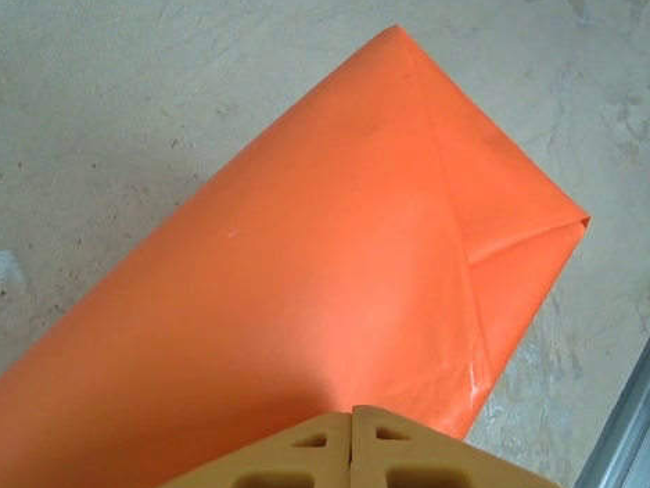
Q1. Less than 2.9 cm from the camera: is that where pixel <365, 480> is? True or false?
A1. False

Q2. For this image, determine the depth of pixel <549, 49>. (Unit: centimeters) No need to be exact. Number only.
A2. 37

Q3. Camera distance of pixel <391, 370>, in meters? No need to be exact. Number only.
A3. 0.10

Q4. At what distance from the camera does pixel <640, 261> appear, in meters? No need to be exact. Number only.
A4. 0.38

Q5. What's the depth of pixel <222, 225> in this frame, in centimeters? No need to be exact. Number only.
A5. 9

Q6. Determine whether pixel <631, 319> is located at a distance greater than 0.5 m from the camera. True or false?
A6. False

